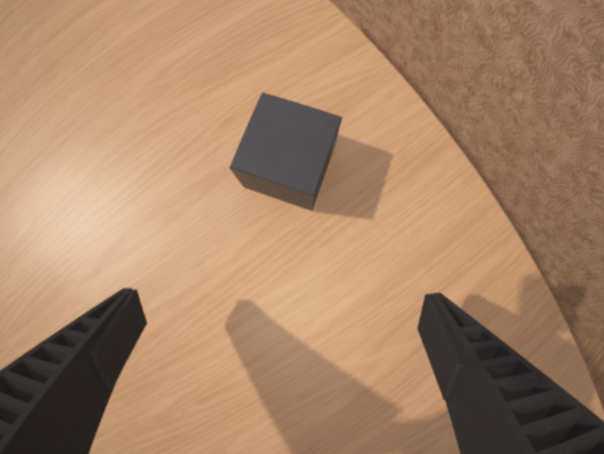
The gap between the jaw tips and the cube is about six centimetres.
The distance from the fingertips to the surface at column 253, row 190 is seven centimetres.
